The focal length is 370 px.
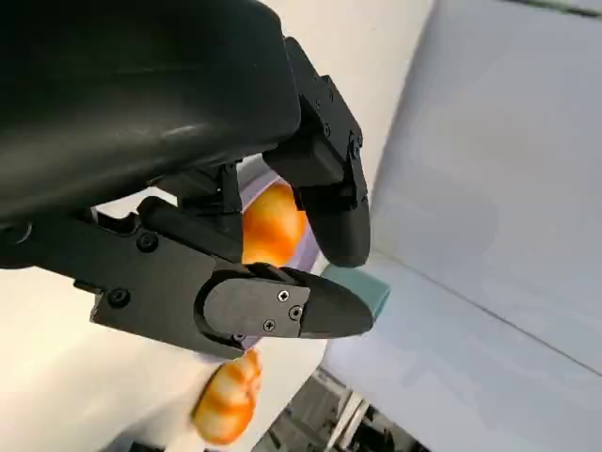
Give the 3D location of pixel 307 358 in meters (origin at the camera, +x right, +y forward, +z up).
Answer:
(0.002, 0.702, -0.249)

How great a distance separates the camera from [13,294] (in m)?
0.175

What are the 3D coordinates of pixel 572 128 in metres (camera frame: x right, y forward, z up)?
(0.276, 0.380, 0.103)

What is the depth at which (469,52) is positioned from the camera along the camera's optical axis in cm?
40.8

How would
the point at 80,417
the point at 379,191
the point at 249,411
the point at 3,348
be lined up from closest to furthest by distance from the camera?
the point at 3,348 → the point at 80,417 → the point at 249,411 → the point at 379,191

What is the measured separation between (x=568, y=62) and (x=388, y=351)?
1.721 ft

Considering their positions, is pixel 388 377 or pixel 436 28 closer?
pixel 436 28

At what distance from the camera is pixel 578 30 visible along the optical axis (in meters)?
0.346

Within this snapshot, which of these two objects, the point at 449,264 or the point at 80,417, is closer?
the point at 80,417

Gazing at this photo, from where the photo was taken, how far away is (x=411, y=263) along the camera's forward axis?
577 mm

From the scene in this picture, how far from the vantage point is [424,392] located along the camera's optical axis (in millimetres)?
674

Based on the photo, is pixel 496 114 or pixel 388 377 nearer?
pixel 496 114

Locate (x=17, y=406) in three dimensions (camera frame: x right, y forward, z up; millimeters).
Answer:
(-162, 206, -101)

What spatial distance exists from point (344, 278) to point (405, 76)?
0.278m

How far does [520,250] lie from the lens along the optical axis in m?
0.469

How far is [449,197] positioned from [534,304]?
0.594 feet

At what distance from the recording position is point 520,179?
432mm

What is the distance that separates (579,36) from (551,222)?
198 mm

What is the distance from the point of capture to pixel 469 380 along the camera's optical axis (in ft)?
1.972

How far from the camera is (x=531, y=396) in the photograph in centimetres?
54.3

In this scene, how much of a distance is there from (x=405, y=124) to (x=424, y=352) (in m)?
0.389

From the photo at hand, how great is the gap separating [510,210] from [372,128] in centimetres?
19.9

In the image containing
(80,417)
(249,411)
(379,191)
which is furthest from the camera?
(379,191)
